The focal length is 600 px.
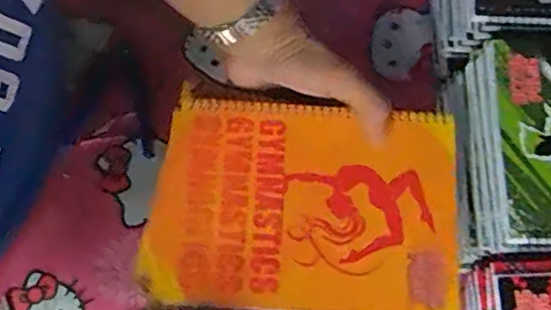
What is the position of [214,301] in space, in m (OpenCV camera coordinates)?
(-0.041, 0.098, 0.397)

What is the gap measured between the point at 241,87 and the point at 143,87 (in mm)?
164

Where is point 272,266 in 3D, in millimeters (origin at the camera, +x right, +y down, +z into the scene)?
(-2, 76, 409)

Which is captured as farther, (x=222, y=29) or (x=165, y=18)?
(x=165, y=18)

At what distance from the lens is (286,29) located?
0.41 meters

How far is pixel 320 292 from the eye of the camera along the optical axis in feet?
1.32

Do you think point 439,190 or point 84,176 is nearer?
point 439,190

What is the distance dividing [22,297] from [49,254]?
1.67 inches

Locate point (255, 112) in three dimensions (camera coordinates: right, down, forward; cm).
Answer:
(-1.5, -3.1, 43.9)

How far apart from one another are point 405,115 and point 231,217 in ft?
0.48

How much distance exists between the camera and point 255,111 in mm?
440

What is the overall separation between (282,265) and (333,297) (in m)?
0.04

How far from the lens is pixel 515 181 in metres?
0.43

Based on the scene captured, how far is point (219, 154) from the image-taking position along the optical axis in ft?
1.41

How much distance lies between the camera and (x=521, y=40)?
463 mm

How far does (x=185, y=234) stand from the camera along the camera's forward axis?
1.352ft

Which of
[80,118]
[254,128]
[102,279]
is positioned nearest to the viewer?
[254,128]

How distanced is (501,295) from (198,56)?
1.100 feet

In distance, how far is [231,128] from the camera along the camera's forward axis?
435 millimetres

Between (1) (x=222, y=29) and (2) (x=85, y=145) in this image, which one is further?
(2) (x=85, y=145)

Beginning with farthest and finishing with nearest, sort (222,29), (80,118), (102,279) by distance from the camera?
(80,118) > (102,279) > (222,29)

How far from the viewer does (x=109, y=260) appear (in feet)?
1.68

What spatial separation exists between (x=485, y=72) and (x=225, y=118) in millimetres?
199
